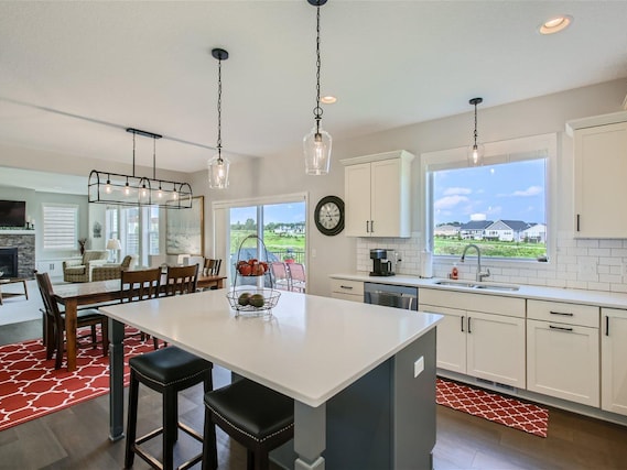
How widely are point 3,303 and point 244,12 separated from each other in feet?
25.1

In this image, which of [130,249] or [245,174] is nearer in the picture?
[245,174]

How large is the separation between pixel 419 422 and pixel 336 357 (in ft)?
2.61

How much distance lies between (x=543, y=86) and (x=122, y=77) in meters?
3.56

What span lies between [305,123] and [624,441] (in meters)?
3.86

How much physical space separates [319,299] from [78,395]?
225 cm

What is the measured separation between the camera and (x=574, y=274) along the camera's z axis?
9.66 ft

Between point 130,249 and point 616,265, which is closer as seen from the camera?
point 616,265

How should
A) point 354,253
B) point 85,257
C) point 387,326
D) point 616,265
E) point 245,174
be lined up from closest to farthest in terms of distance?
point 387,326, point 616,265, point 354,253, point 245,174, point 85,257

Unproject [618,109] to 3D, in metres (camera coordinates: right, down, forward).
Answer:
(2.55, -1.05, 2.74)

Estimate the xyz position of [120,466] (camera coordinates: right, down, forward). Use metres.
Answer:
(-1.16, 1.40, 2.02)

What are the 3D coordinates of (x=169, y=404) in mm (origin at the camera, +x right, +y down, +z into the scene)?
(-781, 919, 1808)

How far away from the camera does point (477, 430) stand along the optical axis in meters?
2.35

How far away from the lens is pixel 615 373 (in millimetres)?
2331

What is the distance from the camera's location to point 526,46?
2.26 metres

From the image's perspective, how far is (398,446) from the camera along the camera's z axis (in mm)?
1537

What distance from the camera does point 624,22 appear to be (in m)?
1.99

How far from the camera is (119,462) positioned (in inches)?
80.6

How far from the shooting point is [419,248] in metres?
3.85

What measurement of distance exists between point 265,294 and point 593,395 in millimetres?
2511

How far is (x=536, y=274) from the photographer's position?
10.3 ft

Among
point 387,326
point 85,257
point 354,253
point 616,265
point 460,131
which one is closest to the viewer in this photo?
point 387,326

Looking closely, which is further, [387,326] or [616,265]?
[616,265]
